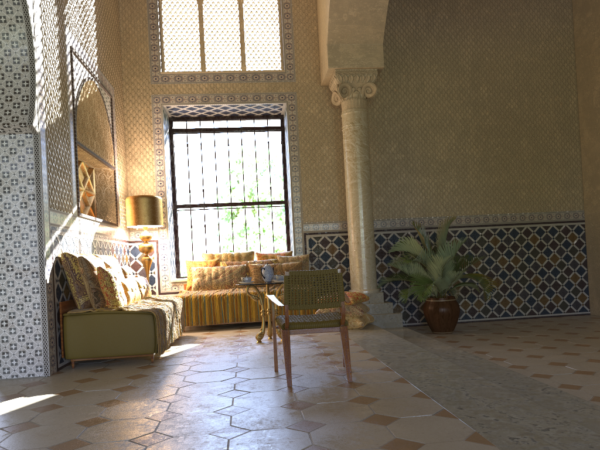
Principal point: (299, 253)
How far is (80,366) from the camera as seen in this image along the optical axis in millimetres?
7190

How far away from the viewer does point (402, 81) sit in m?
12.3

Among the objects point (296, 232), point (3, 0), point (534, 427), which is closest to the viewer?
point (534, 427)

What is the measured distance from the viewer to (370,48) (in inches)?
436

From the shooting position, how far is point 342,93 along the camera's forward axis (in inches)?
440

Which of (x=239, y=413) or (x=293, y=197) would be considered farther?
(x=293, y=197)

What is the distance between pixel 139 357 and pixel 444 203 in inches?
312

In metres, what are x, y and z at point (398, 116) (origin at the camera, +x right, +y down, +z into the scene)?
(2.32, -3.24, 12.25)

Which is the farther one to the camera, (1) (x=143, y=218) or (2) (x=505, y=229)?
(2) (x=505, y=229)

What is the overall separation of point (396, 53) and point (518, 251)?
5.55m

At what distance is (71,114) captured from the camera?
7996mm

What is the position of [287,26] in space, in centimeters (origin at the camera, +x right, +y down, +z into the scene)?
(-28, -527, 1203)

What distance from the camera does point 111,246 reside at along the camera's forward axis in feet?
32.9

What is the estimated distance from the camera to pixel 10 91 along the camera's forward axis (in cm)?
656

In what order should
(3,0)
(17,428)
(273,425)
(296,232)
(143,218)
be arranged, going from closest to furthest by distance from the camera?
(273,425)
(17,428)
(3,0)
(143,218)
(296,232)

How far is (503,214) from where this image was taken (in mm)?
12463

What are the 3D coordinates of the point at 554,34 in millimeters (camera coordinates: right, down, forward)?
(6224, -5357, 12683)

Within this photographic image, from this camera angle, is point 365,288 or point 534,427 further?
point 365,288

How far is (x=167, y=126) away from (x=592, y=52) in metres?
10.1

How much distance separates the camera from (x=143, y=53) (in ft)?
38.3

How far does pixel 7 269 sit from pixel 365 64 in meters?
8.00

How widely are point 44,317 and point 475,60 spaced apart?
10958 millimetres

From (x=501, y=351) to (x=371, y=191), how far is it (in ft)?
14.5
